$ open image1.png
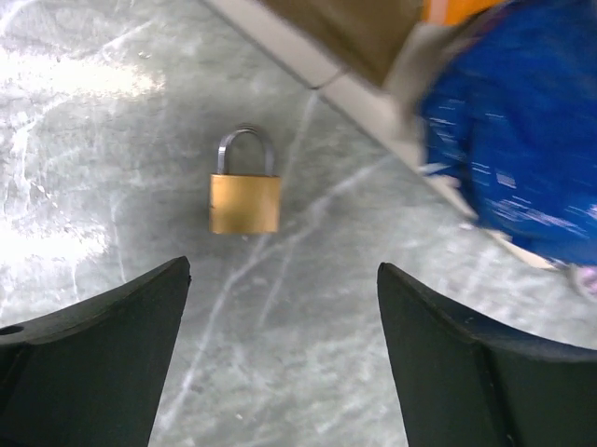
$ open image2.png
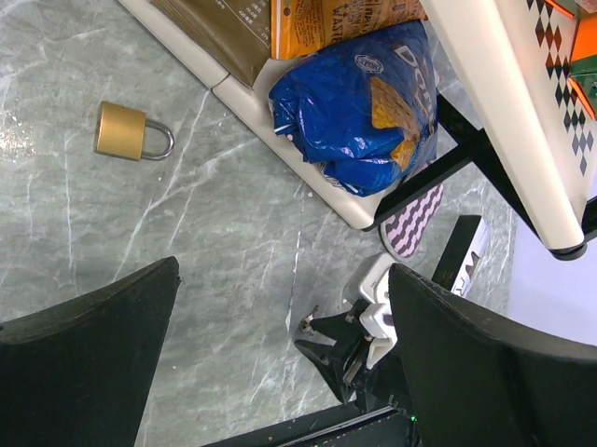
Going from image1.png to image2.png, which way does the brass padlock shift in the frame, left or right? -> left
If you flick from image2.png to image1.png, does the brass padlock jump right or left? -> right
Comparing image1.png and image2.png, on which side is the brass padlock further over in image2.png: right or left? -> left
